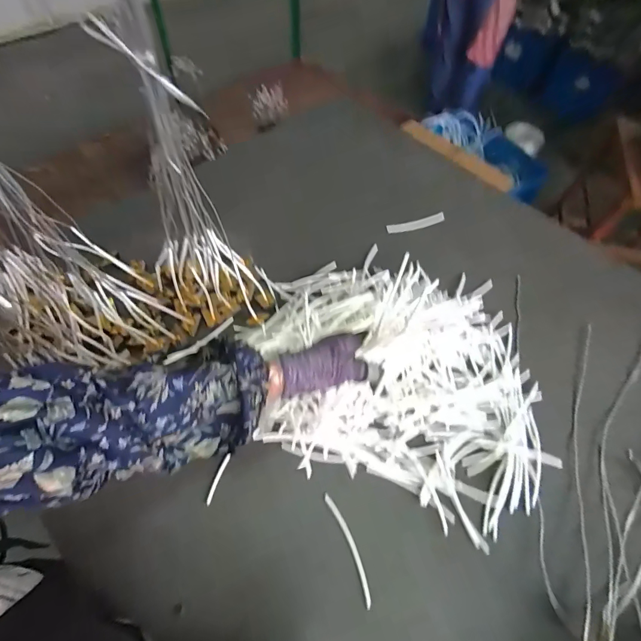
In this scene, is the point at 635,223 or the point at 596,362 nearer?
the point at 596,362

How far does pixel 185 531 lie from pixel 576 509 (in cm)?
50.9

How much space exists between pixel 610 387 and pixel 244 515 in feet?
1.903

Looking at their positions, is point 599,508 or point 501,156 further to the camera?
point 501,156

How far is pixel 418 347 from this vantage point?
1.953ft

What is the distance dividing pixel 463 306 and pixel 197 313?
0.440 metres

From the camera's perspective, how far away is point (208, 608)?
450 millimetres

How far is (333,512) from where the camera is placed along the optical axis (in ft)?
1.658

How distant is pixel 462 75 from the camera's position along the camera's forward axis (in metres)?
1.791

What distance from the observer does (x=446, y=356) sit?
1.977 feet

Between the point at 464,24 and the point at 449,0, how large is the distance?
143mm

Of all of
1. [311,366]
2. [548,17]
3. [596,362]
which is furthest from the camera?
[548,17]

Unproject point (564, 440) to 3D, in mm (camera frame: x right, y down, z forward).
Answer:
(351, 172, 563)

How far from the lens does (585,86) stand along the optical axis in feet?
6.704

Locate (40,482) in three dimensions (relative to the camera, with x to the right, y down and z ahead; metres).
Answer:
(-0.197, 0.114, 0.276)

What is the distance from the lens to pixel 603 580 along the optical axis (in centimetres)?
46.5

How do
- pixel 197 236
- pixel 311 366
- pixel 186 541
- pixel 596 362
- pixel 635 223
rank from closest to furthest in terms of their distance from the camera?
pixel 311 366
pixel 186 541
pixel 197 236
pixel 596 362
pixel 635 223

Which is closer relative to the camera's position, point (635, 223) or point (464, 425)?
point (464, 425)

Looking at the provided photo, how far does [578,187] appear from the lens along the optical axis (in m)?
1.508

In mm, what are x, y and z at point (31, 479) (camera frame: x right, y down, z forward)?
(-201, 110, 271)

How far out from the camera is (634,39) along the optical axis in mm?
1827

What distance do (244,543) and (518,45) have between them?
2.807 m

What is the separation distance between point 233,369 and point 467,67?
1.945 m
